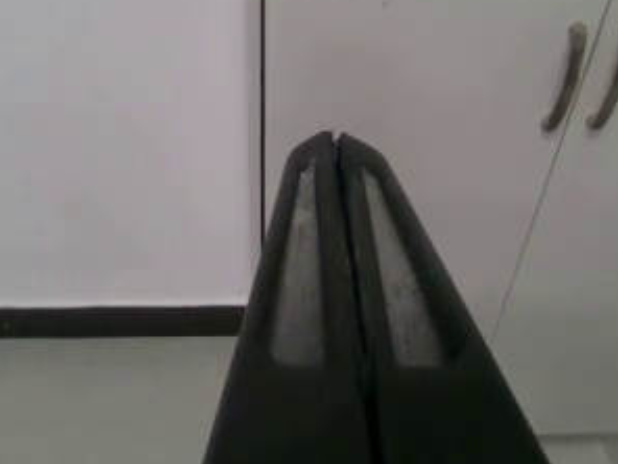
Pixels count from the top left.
[INFO] sensor-to-surface at <585, 339> distance: 0.750 m
[INFO] the surface at <15, 57> camera distance: 0.754 m
[INFO] the surface at <531, 55>–the surface at <585, 339> distance: 0.377 m
[INFO] the surface at <228, 270> / the surface at <596, 203> distance: 0.564 m
